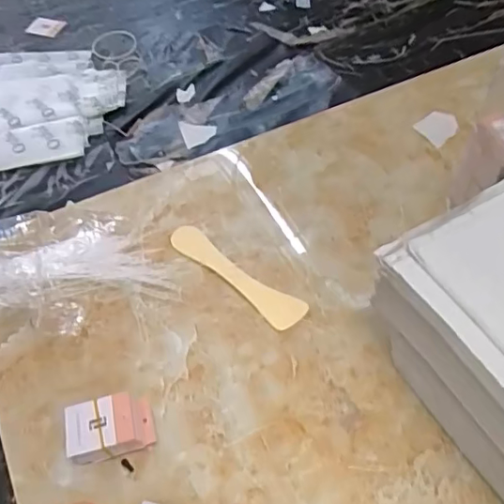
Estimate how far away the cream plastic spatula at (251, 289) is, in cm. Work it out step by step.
Edge pixels: (171, 234), (299, 322)
Real size: about 14.2 cm
Apparent size = sqrt((299 - 171)^2 + (322 - 234)^2) = 155 px
Focal length: about 560 px
Depth = focal length * real size / apparent size = 560 * 14.2 / 155 = 51.3 cm
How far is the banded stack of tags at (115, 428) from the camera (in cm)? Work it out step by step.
Edge pixels: (64, 438), (152, 419)
Real size: about 6.8 cm
Apparent size = sqrt((152 - 64)^2 + (438 - 419)^2) = 90 px
Depth = focal length * real size / apparent size = 560 * 6.8 / 90 = 42.3 cm
